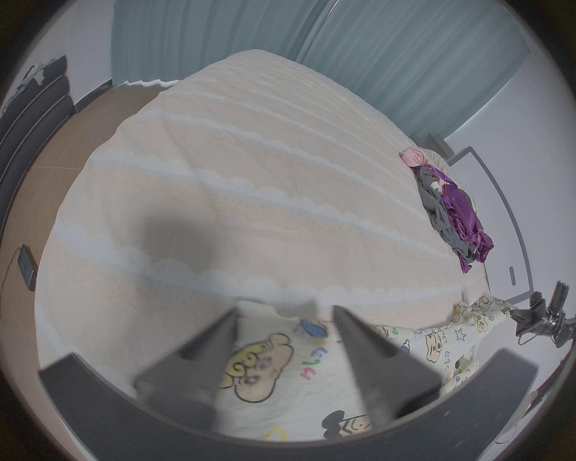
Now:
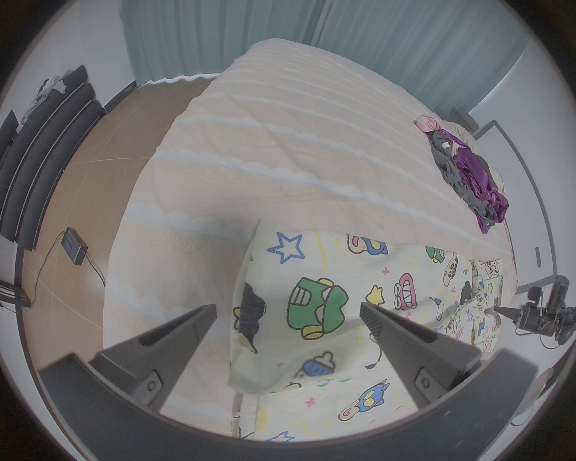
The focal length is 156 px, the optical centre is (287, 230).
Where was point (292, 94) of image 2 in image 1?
[259, 117]
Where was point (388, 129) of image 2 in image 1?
[378, 170]
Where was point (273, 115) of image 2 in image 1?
[219, 153]
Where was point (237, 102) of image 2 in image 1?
[172, 127]
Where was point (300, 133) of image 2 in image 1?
[258, 190]
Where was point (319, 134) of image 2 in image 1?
[289, 188]
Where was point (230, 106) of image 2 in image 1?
[157, 136]
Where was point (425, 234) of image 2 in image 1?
[418, 321]
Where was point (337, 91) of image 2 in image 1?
[320, 116]
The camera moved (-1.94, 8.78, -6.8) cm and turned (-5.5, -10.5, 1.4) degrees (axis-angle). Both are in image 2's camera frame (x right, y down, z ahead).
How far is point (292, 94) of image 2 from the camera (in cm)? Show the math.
Same point in image 1: (259, 117)
Lens distortion: too large to triangulate
Depth: about 23.4 cm
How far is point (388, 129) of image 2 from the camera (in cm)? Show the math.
Same point in image 1: (378, 170)
Lens distortion: too large to triangulate
Depth: about 27.3 cm
